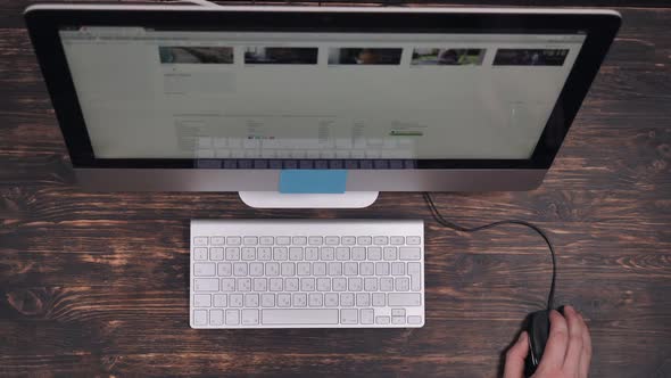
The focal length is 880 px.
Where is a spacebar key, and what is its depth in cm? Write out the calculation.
Position in the image: (299, 317)
Endpoints: (261, 317), (337, 317)
Size in the image = 337 - 261 = 76 px
Physical size ≈ 9.1 cm
Depth = focal length * physical size / size in the image = 880 * 9.1 / 76 = 105.4 cm
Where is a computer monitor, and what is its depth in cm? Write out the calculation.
Position in the image: (316, 96)
Endpoints: (52, 100), (585, 91)
Size in the image = sqrt((585 - 52)^2 + (100 - 91)^2) = 533 px
Physical size ≈ 54.2 cm
Depth = focal length * physical size / size in the image = 880 * 54.2 / 533 = 89.5 cm
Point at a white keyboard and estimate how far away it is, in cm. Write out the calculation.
Position in the image: (306, 274)
Endpoints: (192, 274), (422, 272)
Size in the image = sqrt((422 - 192)^2 + (274 - 272)^2) = 230 px
Physical size ≈ 27.7 cm
Depth = focal length * physical size / size in the image = 880 * 27.7 / 230 = 106.0 cm
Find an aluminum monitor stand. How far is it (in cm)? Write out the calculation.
Position in the image: (308, 199)
Endpoints: (240, 198), (377, 198)
Size in the image = 377 - 240 = 137 px
Physical size ≈ 16.7 cm
Depth = focal length * physical size / size in the image = 880 * 16.7 / 137 = 107.3 cm
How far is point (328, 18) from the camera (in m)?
0.821
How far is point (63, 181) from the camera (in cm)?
108.2
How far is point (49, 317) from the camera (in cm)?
105.5
